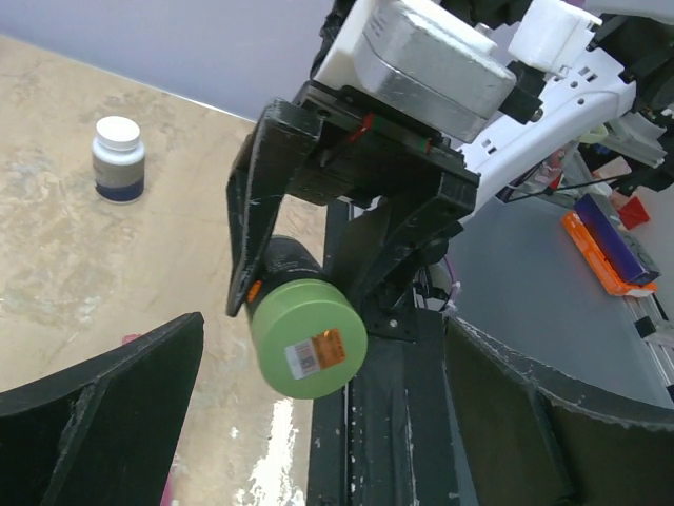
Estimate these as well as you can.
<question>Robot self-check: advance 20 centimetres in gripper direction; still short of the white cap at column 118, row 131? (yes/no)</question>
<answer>Yes</answer>
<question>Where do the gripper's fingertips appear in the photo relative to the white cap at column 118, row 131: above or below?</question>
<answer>Below</answer>
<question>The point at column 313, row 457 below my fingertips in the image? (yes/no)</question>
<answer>Yes</answer>
